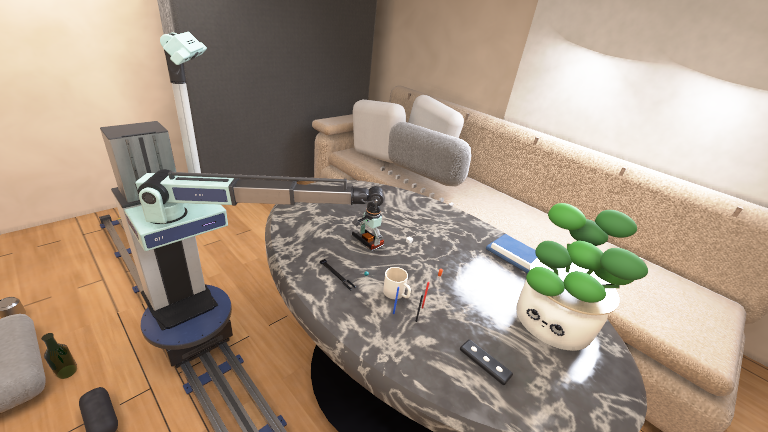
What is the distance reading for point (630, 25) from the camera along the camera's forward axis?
90.98 inches

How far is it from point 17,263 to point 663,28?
4.439 m

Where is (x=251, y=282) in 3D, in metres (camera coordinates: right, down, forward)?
(-0.930, 0.467, 2.521)

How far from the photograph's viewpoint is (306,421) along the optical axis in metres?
1.764

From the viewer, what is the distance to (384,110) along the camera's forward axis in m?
3.026

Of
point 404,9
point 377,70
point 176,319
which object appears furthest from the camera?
point 377,70

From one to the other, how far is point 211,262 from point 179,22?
169.4 centimetres

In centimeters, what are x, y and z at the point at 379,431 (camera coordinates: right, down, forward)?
(-2.1, 102.8, 171.3)

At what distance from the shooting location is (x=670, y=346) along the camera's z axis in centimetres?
181.0

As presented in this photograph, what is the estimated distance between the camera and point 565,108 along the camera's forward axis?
273.2cm

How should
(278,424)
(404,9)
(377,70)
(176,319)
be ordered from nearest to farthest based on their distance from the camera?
(278,424) → (176,319) → (404,9) → (377,70)

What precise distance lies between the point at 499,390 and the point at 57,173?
3.352m

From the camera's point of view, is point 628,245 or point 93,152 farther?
point 93,152

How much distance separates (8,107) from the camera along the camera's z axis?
2374 mm

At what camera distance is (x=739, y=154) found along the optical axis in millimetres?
2126

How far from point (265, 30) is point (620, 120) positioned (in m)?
2.766

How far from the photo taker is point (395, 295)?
1.408m

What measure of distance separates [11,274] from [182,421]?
5.589ft

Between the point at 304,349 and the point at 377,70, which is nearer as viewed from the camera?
the point at 304,349

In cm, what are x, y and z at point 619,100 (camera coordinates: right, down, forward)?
(162.2, -79.5, 247.2)

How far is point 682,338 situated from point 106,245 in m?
3.723

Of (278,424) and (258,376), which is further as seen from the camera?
(258,376)

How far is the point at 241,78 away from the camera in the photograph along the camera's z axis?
2.942 m
